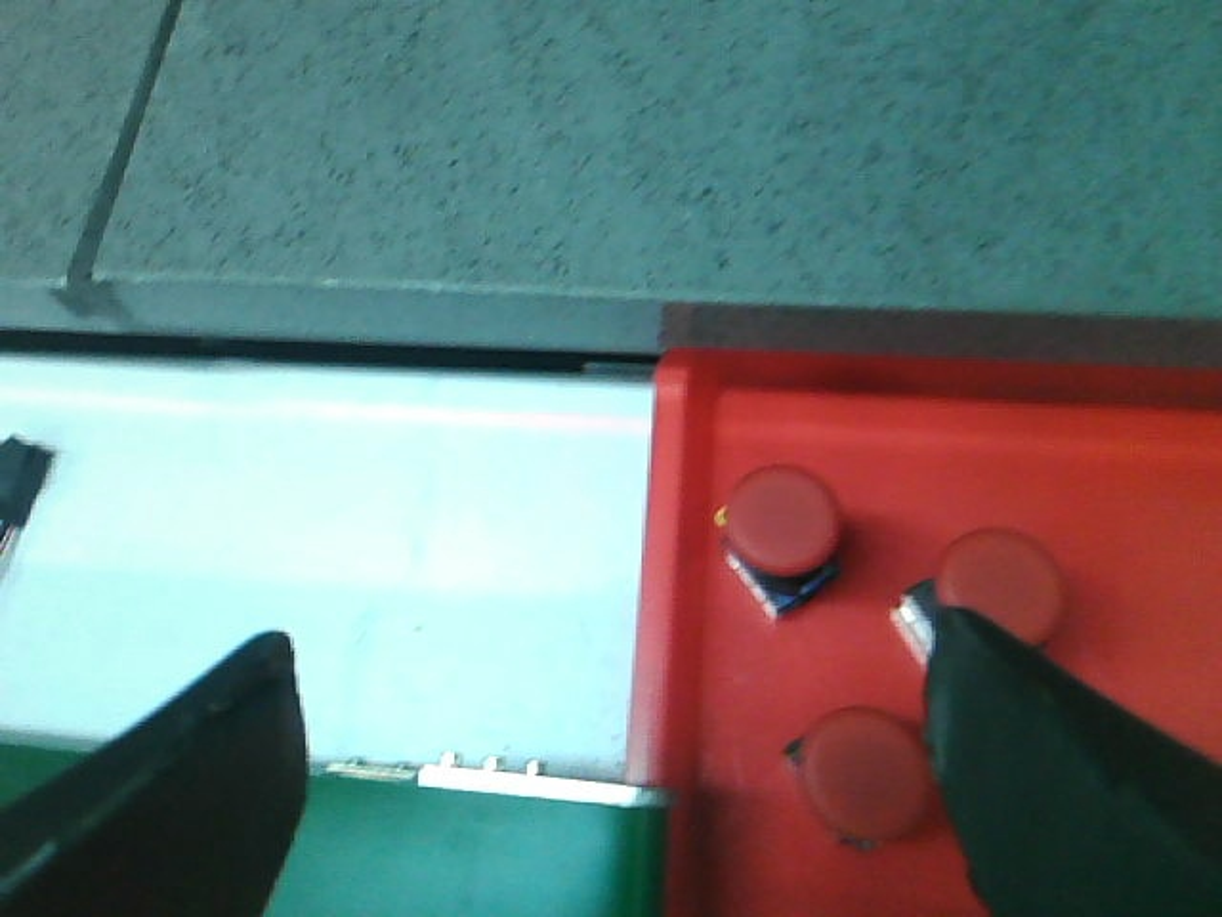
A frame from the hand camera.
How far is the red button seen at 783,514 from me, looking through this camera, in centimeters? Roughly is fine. 31
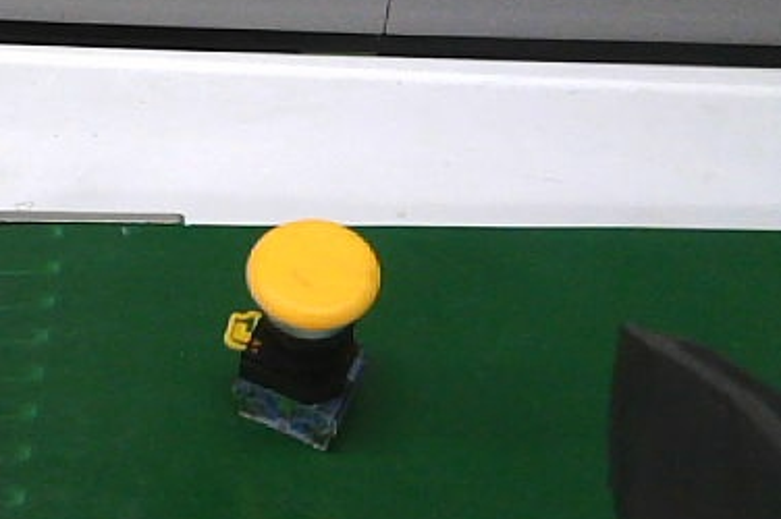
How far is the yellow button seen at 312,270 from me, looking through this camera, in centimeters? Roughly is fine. 29
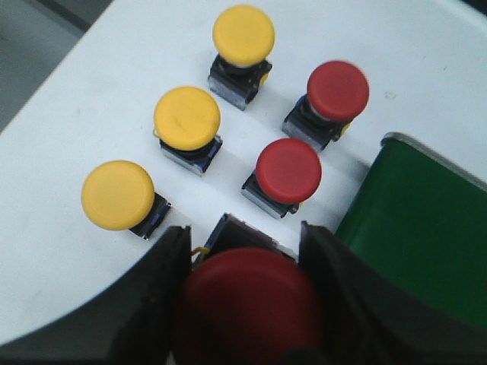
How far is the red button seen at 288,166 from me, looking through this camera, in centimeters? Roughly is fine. 21
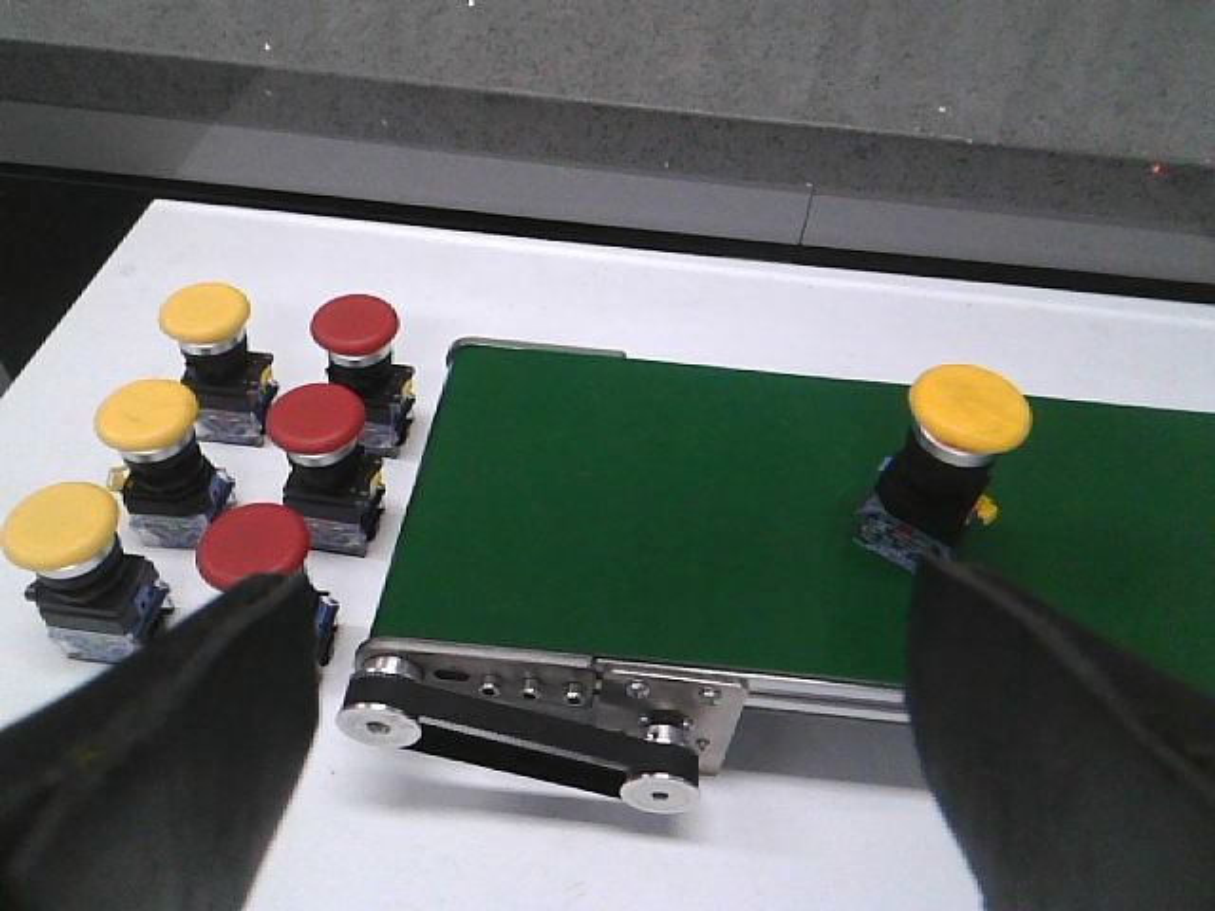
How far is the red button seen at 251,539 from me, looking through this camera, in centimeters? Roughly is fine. 33
